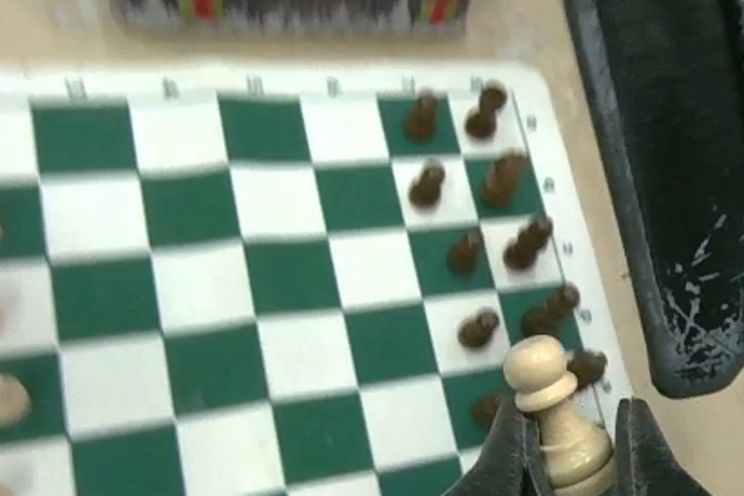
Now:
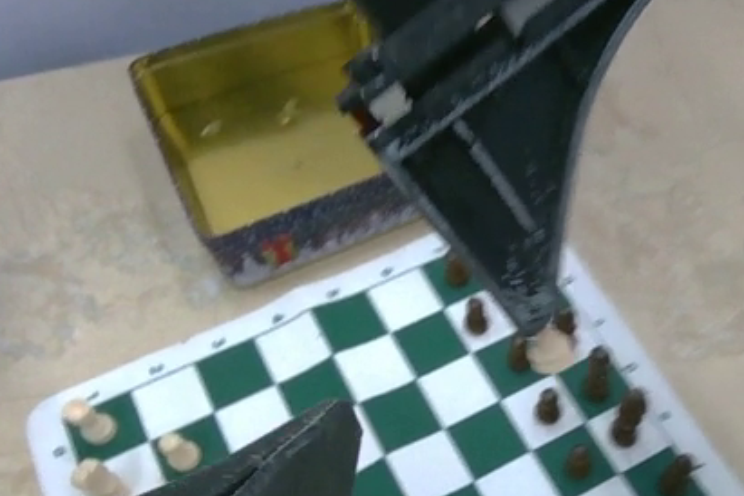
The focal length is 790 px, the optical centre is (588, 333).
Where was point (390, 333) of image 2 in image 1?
[311, 165]
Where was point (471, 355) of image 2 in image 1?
[406, 232]
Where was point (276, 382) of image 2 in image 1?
[139, 172]
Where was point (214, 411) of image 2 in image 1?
[40, 180]
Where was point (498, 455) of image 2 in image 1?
[397, 366]
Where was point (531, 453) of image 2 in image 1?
[438, 378]
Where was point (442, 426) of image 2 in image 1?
[341, 307]
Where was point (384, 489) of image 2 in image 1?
[243, 360]
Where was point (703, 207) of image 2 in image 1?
hidden
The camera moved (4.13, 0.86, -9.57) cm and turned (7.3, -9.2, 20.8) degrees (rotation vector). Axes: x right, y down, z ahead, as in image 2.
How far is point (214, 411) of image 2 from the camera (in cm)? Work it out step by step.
In image 1: (40, 180)
Lens distortion: too large to triangulate
Depth ~ 45.4 cm
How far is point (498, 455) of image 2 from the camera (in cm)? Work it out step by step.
In image 1: (397, 366)
Lens distortion: small
With the camera's turn undone = (397, 366) rotated by (-7.3, 9.2, -20.8) degrees = (564, 507)
Disparity in x = 564 - 498 = 66 px
Pixels from centre = 564 - 588 = -24 px
Depth = (focal length * move right - pixels from centre * move ahead) / disparity = (790 * 4.13 - (-24) * (-9.57)) / 66 = (3262.7 - 229.68) / 66 = 3033.02 / 66 = 46.0 cm
